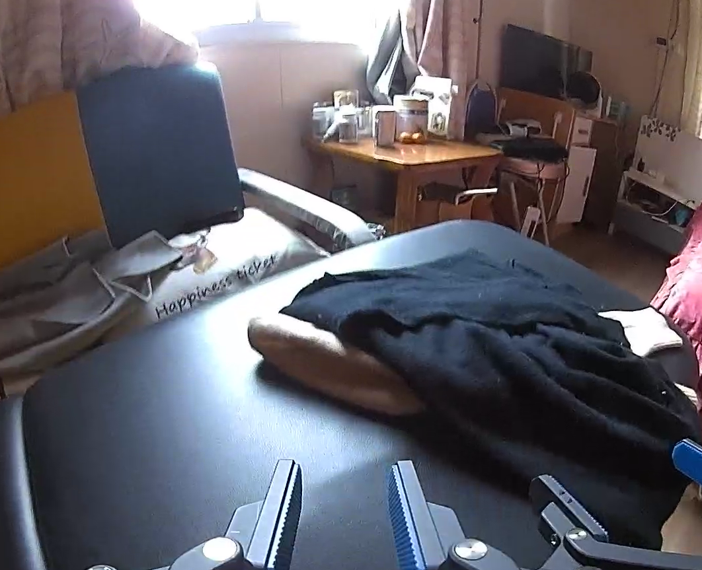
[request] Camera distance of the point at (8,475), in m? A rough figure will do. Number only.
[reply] 0.30
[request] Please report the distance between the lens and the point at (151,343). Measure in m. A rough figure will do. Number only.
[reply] 0.51
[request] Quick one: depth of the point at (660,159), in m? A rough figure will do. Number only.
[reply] 2.17
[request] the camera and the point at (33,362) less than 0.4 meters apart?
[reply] No
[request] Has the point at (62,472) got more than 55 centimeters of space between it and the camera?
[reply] No
